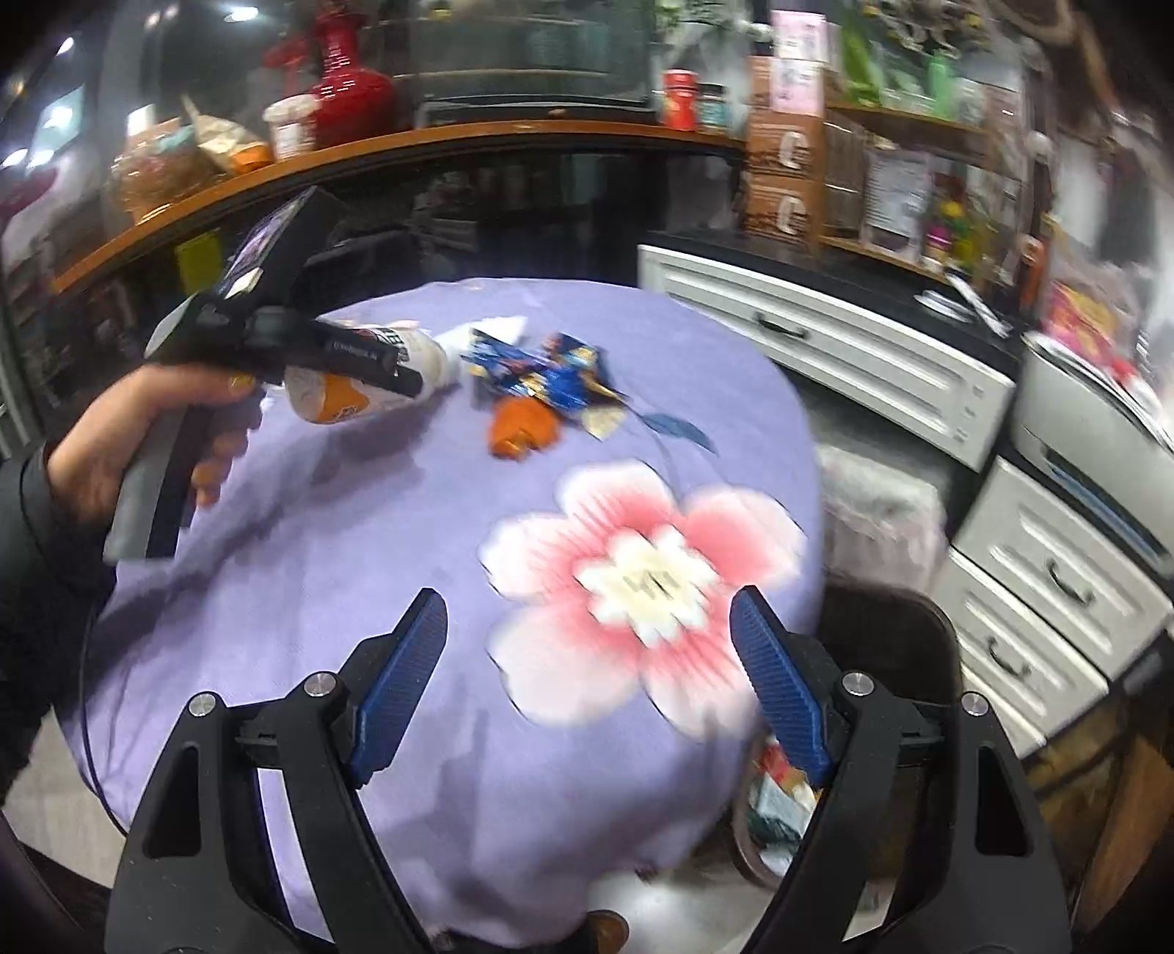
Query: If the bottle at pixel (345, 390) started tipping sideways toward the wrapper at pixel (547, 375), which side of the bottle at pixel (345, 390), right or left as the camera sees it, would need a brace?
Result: right
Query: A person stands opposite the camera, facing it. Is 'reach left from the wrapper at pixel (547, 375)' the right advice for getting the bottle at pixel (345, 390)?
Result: no
